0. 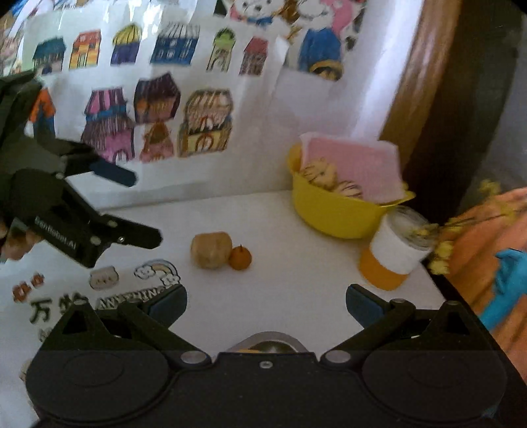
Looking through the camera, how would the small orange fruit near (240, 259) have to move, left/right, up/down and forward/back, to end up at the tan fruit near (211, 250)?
left by 3 centimeters, up by 1 centimeter, back by 3 centimeters
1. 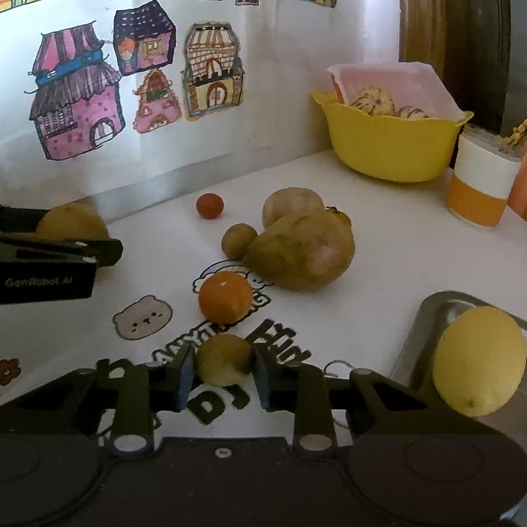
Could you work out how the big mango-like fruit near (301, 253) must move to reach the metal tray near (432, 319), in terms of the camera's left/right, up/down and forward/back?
right by 9 centimeters, down by 4 centimeters, back by 1 centimeter
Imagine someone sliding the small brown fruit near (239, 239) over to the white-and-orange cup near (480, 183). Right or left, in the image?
right
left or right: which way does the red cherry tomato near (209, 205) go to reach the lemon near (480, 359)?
right
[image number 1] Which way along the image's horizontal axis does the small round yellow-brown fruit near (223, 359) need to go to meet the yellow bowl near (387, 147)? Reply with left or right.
right
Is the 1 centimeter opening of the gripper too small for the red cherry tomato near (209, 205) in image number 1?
yes
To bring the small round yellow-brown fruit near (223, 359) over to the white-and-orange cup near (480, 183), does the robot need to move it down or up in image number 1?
up
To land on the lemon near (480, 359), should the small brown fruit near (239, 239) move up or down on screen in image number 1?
down
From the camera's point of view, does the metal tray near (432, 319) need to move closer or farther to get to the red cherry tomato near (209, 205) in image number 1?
farther
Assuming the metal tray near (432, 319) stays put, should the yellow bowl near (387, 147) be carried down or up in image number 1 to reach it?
down
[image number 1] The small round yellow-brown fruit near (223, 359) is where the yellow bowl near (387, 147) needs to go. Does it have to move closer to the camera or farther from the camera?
closer
